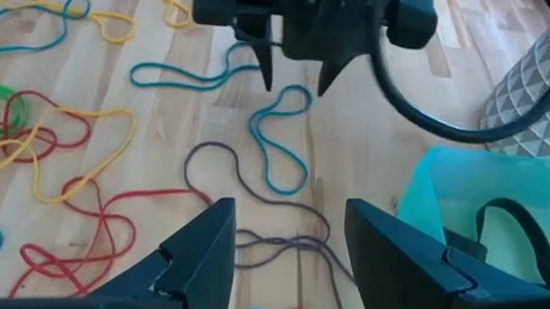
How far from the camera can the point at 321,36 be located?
0.801ft

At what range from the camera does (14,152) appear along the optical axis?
296 millimetres

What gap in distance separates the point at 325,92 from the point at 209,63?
0.390 ft

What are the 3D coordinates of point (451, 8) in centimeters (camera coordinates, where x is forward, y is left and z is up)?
(50.7, -22.9, 18.9)

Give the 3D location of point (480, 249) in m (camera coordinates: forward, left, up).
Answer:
(0.287, -0.149, -0.070)

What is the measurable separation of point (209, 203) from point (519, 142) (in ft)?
0.89

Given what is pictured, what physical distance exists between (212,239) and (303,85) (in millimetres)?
327

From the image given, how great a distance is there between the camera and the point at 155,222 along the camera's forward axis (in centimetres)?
28.8

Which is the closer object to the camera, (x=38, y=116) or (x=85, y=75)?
(x=38, y=116)

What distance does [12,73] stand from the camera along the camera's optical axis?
342mm

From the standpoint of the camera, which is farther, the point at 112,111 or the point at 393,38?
the point at 112,111

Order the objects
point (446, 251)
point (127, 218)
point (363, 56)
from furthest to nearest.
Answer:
point (363, 56), point (127, 218), point (446, 251)

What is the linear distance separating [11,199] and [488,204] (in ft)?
1.25

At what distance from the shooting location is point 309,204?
31.8 centimetres

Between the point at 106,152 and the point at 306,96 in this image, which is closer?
the point at 106,152

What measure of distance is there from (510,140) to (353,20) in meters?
0.21

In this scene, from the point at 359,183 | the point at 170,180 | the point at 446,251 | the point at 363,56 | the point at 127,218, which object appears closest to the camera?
the point at 446,251

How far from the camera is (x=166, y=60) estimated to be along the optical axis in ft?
1.25

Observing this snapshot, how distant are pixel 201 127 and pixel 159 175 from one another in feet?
0.20

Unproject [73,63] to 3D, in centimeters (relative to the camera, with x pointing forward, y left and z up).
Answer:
(35.9, 19.0, 8.6)

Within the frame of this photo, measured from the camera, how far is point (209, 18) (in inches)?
11.35

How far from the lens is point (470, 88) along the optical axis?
426 mm

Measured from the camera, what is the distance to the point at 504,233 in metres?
0.33
